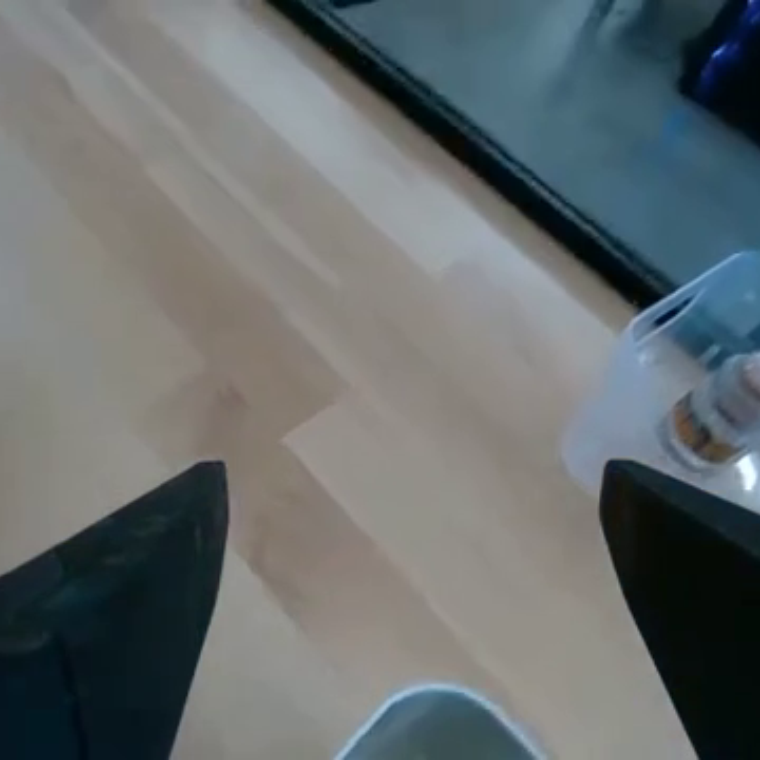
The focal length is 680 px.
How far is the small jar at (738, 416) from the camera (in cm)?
32.4
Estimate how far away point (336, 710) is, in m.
0.249
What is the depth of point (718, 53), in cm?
251.3
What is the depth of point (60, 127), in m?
0.391
